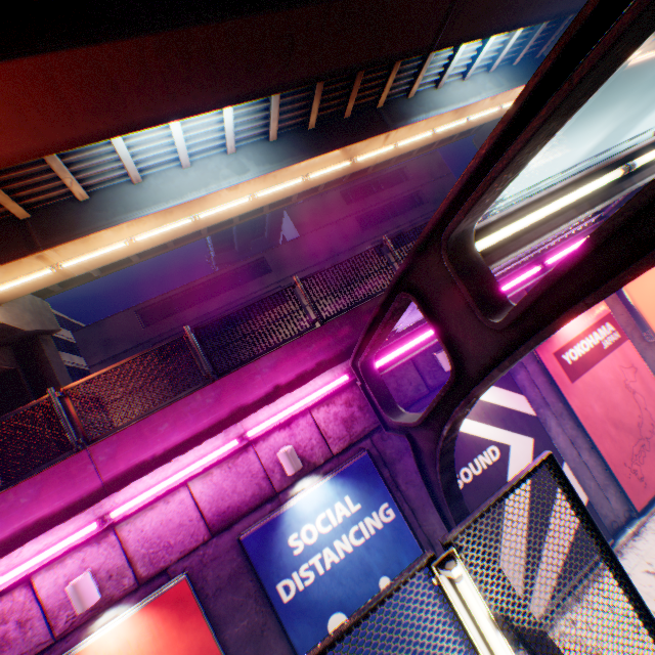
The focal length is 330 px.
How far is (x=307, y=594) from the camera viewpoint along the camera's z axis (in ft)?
18.0

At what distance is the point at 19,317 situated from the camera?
12.3 meters

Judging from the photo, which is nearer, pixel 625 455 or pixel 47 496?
pixel 47 496

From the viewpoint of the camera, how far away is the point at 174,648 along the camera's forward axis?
4.95 metres

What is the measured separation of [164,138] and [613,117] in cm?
3557

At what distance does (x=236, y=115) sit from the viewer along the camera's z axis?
11.4m

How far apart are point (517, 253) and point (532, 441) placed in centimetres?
576

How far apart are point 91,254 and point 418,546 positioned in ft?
43.3

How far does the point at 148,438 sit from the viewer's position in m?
5.65

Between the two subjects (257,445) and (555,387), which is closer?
(257,445)

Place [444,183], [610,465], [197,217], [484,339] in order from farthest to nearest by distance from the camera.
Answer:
[444,183], [197,217], [610,465], [484,339]

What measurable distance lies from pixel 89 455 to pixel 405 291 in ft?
18.8

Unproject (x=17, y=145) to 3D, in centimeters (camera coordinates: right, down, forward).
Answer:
(-679, -399, 719)

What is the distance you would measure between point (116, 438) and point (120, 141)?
8833mm

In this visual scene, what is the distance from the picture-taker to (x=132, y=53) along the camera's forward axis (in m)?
6.73

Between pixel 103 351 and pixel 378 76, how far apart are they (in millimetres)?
24885

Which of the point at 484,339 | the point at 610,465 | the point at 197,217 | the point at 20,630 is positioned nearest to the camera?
the point at 484,339

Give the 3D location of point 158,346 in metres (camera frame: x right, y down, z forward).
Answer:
(-3.40, 0.38, 6.58)

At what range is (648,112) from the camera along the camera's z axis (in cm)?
2617

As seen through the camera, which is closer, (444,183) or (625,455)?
(625,455)

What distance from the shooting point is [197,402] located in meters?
5.94

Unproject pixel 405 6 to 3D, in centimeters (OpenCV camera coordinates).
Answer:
(216, -886, 904)

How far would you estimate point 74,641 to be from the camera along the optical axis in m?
4.84
